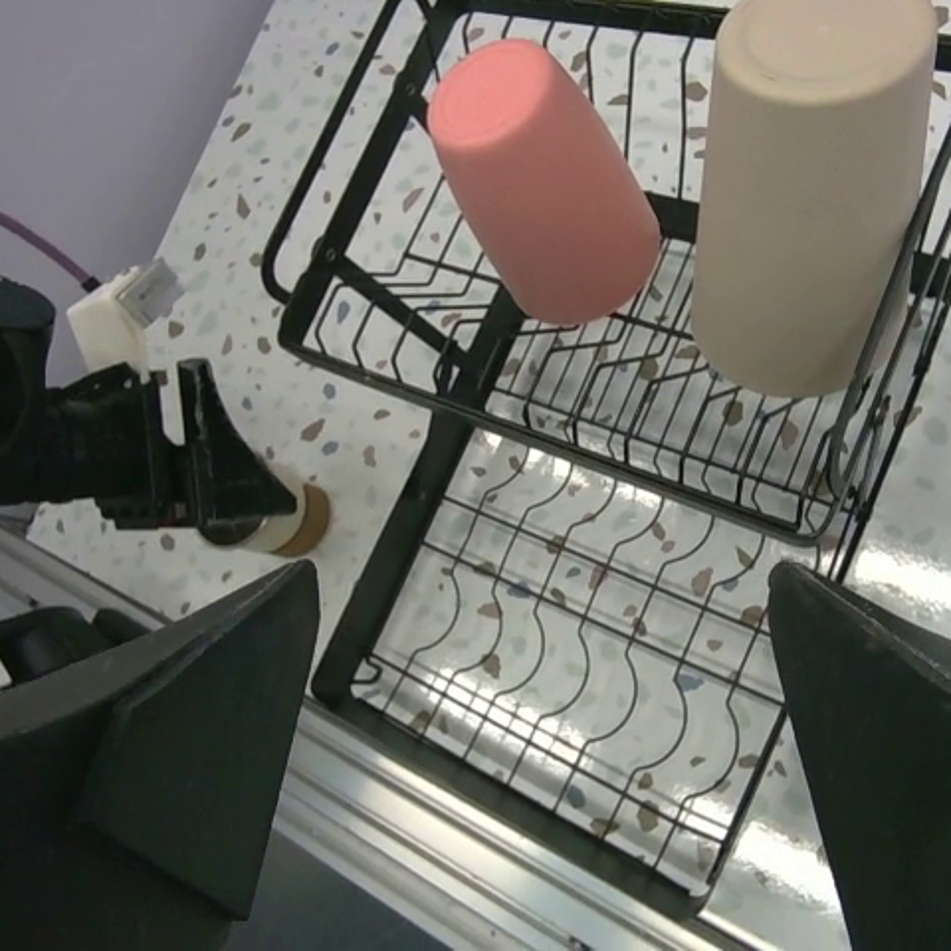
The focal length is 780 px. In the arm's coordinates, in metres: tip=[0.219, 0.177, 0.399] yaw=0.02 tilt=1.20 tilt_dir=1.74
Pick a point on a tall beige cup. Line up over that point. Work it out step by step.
Tall beige cup: pixel (821, 80)
Spot straight below the gripper: (755, 682)
Error right in the picture ~ 0.064 m
Error up in the picture ~ 0.141 m
Picture right, in the arm's axes = (cos(yaw), sin(yaw)) = (cos(0.02), sin(0.02)) = (1.000, 0.020)
Picture up, in the arm's axes = (-sin(yaw), cos(yaw)) = (-0.020, 1.000)
Move = error right * picture right + error up * picture up = 0.064 * (1.000, 0.020) + 0.141 * (-0.020, 1.000) = (0.061, 0.142) m
New position = tip + move = (0.219, 0.177) + (0.061, 0.142) = (0.280, 0.319) m
Length of the move = sqrt(0.061**2 + 0.142**2) = 0.155 m
Already lined up (within 0.02 m)? 0.155 >= 0.02, so no
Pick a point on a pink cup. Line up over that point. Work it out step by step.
Pink cup: pixel (553, 203)
Spot straight below the gripper: (755, 682)
Error right in the picture ~ -0.034 m
Error up in the picture ~ 0.165 m
Picture right, in the arm's axes = (cos(yaw), sin(yaw)) = (cos(0.02), sin(0.02)) = (1.000, 0.020)
Picture up, in the arm's axes = (-sin(yaw), cos(yaw)) = (-0.020, 1.000)
Move = error right * picture right + error up * picture up = -0.034 * (1.000, 0.020) + 0.165 * (-0.020, 1.000) = (-0.037, 0.164) m
New position = tip + move = (0.219, 0.177) + (-0.037, 0.164) = (0.182, 0.341) m
Length of the move = sqrt((-0.037)**2 + 0.164**2) = 0.168 m
Already lined up (within 0.02 m)? 0.168 >= 0.02, so no
